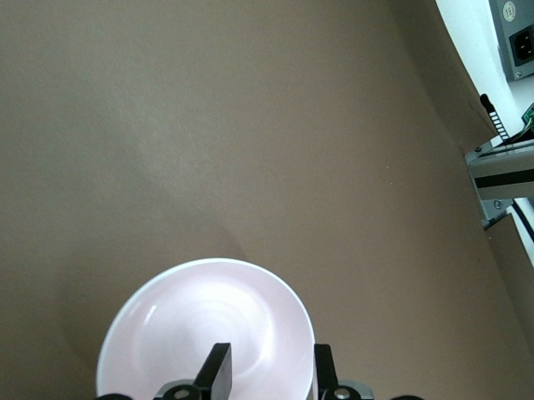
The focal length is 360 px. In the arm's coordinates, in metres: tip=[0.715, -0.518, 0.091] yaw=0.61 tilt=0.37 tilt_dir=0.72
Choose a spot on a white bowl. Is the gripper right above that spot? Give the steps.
White bowl: pixel (201, 303)
Where the gripper would land: (234, 316)
Offset right in the picture ≈ -0.021 m
Offset up in the picture ≈ 0.010 m
Picture right, in the arm's axes = (cos(yaw), sin(yaw)) = (cos(0.61), sin(0.61)) = (0.820, 0.573)
Picture up, in the arm's axes = (-sin(yaw), cos(yaw)) = (-0.573, 0.820)
Move = offset right × picture right + offset up × picture up = -0.021 × (0.820, 0.573) + 0.010 × (-0.573, 0.820) = (-0.023, -0.004) m
Goal = tip + move = (0.715, -0.518) + (-0.023, -0.004) = (0.692, -0.522) m
Length of the move = √((-0.023)² + (-0.004)²) = 0.023 m
Lined up (within 0.02 m)? 0.023 ≥ 0.02, so no
